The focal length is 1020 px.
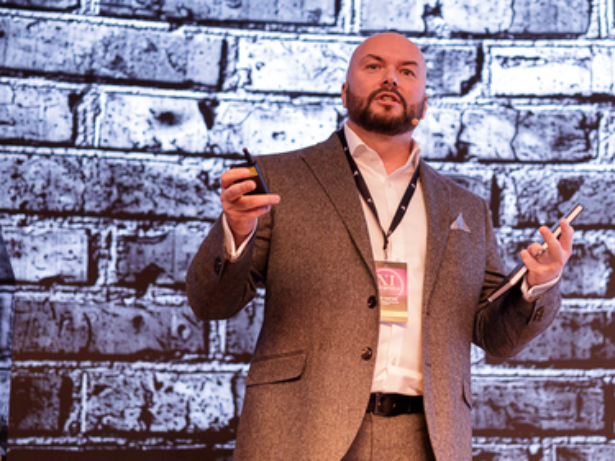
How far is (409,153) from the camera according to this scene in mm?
2021

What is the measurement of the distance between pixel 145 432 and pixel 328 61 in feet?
2.96

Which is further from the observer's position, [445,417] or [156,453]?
[156,453]

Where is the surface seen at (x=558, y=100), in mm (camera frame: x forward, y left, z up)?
(2323, -580, 300)

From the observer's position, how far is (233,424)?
219 centimetres

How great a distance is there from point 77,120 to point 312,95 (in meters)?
0.52

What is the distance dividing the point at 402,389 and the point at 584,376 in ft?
2.23

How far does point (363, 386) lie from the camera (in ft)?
5.51

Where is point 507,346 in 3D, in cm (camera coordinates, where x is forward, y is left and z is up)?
(187, -37, -21)

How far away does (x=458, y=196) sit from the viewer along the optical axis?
1979 millimetres

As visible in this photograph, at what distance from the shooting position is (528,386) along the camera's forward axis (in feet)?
7.32

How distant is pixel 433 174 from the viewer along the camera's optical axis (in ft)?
6.51

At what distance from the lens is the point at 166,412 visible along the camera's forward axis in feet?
7.19

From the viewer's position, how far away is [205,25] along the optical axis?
231cm

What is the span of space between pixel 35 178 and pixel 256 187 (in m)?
0.81

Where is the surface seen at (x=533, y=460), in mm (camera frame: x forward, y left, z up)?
(2213, -493, -500)

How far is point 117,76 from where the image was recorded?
2.28m

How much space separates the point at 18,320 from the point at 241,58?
742 mm

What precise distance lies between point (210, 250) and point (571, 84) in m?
1.05

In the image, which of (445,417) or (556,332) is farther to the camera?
(556,332)
